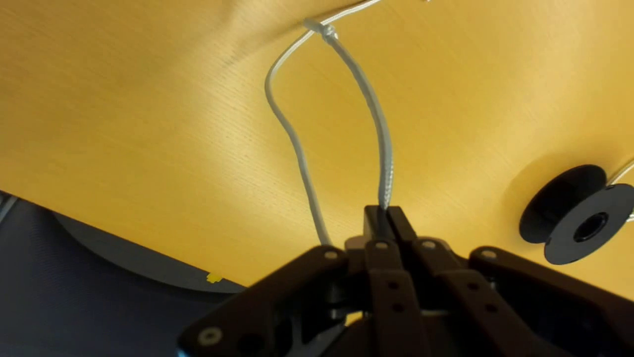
**Question:** What's the distance to the surface at x=262, y=42 from the camera position (inches)?
**Answer:** 15.6 in

**Question:** How far is the surface at x=503, y=315 to the surface at x=172, y=218 (inches)?
**Answer:** 18.4 in

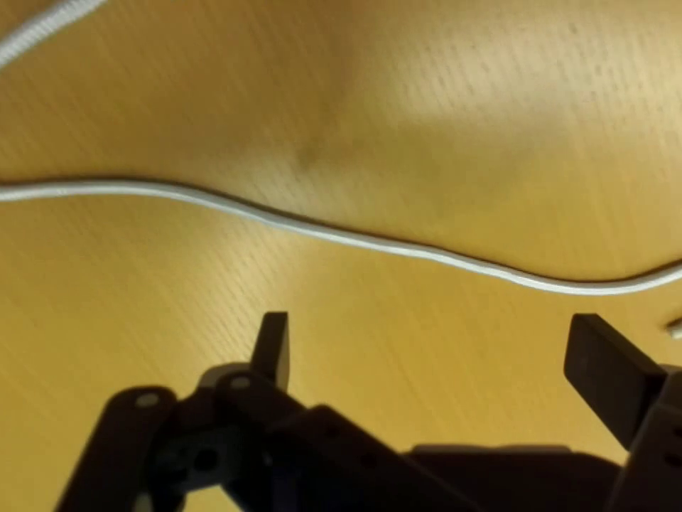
**Question:** What's the distance to the table near x=415, y=398 from the camera position (inches)?
**Answer:** 11.9 in

**Question:** How far is the surface at x=491, y=366 to the table near x=415, y=398 (inches)?
**Answer:** 1.8 in

